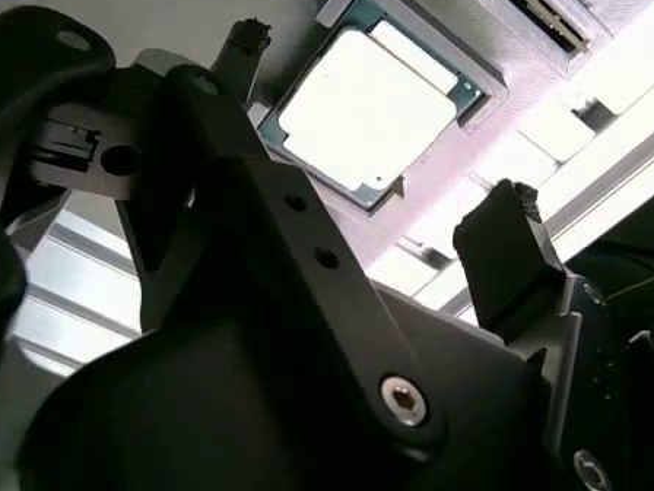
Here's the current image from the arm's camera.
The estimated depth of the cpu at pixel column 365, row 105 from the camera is 18 cm.
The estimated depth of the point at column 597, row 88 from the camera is 19 cm.
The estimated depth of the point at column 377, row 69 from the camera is 17 cm.
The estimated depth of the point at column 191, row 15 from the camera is 17 cm.
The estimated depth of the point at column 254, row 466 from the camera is 6 cm.
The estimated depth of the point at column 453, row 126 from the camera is 18 cm.
